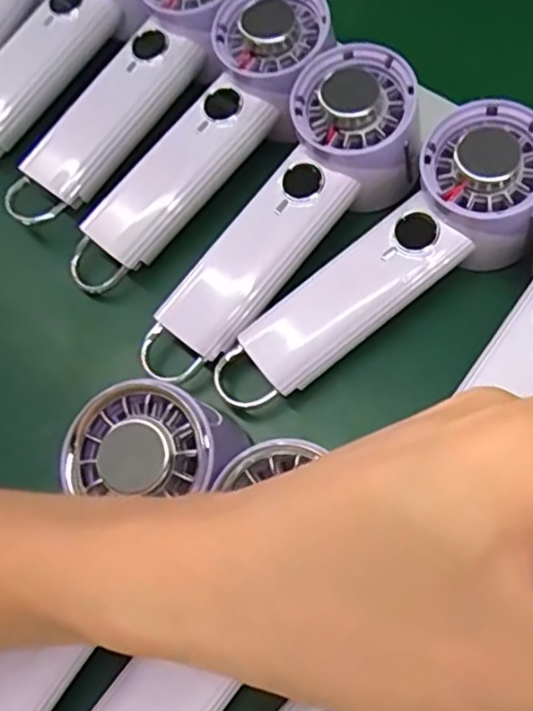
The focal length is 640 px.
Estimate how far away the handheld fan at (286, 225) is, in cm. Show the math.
Endpoints: (385, 47), (180, 382)
Physical size ≈ 20.0 cm
Size in pixels = sqrt((385 - 180)^2 + (382 - 47)^2) = 393 px
Depth = focal length * physical size / size in pixels = 640 * 20.0 / 393 = 32.6 cm
